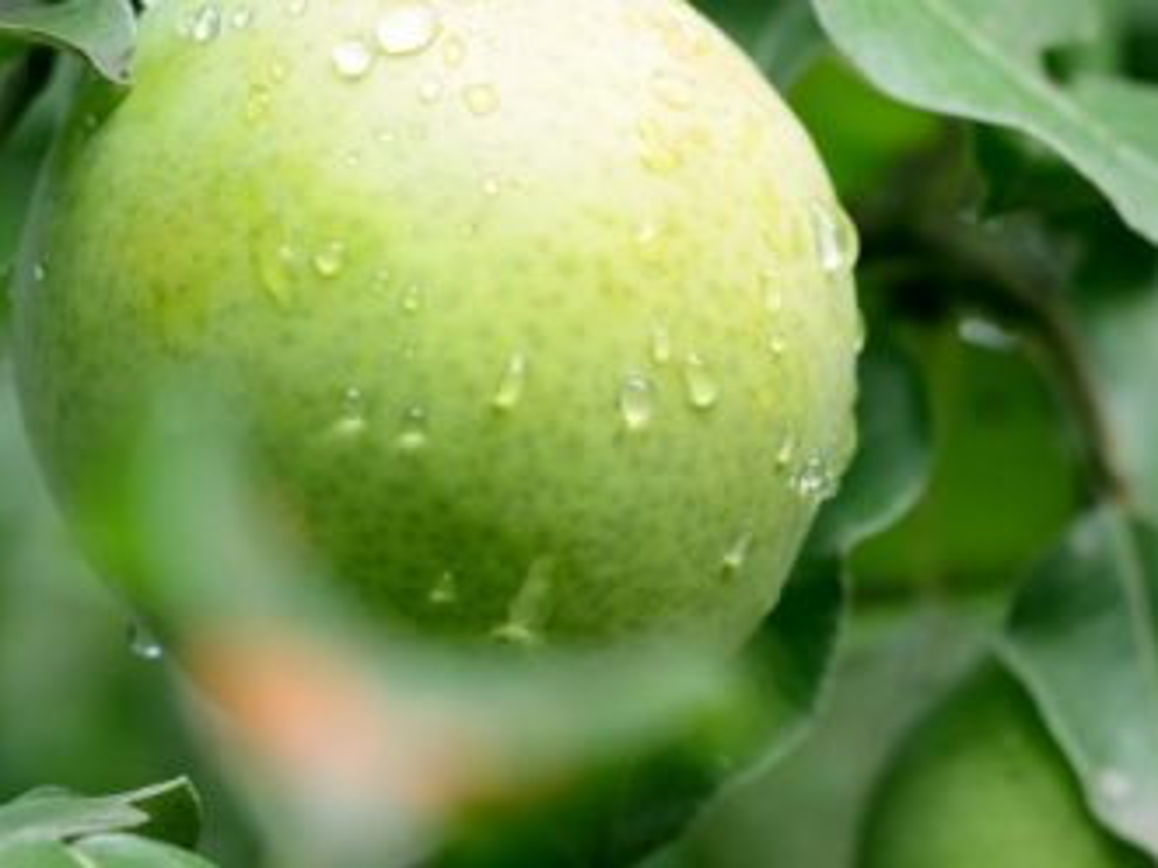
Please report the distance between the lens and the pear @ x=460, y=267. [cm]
36.3 cm

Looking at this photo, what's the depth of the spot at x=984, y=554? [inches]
21.1 in

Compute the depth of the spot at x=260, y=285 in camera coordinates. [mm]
365 mm

